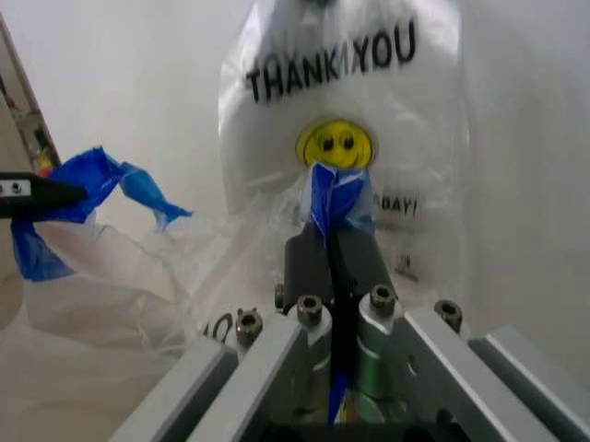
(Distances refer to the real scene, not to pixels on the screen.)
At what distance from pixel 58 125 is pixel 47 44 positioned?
0.146m

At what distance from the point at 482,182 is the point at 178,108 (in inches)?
19.58

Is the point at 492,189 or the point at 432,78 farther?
the point at 492,189

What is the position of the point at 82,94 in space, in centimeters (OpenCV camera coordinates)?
(-46.5, -21.4, 65.7)

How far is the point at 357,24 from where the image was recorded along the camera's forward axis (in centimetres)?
34.6

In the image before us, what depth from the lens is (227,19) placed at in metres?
0.454

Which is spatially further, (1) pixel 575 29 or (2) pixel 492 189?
(2) pixel 492 189

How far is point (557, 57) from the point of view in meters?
0.311

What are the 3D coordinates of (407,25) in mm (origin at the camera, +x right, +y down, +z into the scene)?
(118, -151, 303)

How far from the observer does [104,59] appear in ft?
1.945

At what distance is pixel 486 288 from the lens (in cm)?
41.2

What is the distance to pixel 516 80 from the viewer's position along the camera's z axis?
0.330 m

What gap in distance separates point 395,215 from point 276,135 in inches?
6.97

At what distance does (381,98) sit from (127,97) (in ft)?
1.665

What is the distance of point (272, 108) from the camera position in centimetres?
39.8

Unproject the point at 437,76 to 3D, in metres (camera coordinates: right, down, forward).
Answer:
(0.145, -0.109, 0.296)

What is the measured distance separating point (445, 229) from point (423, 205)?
3.1 cm

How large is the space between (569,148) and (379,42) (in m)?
0.229

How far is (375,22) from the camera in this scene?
329 mm

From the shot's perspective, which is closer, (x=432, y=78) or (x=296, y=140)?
(x=432, y=78)

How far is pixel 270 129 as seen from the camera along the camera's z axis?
40.5cm
